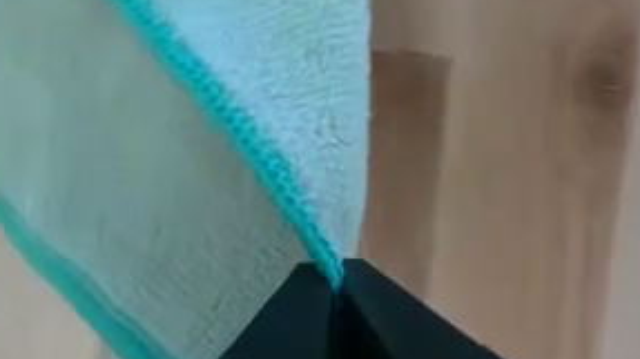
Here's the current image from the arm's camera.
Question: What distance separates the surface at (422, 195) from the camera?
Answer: The depth is 18.5 cm.

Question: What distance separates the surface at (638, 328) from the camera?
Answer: The depth is 18.7 cm.

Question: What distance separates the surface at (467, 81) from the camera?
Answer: The depth is 18.0 cm.

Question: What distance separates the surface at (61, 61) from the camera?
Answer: The depth is 18.3 cm.

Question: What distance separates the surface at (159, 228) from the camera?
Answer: The depth is 18.6 cm.

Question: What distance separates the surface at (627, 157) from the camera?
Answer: The depth is 18.0 cm.

